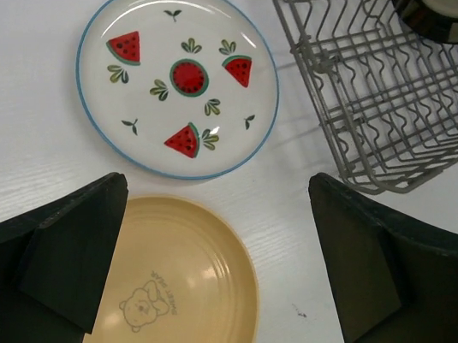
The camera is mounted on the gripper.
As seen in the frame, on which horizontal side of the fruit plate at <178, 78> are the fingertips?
Right.
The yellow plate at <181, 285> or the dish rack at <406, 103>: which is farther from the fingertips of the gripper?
The dish rack.
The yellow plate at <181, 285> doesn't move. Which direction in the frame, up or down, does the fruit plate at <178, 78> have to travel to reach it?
Down.
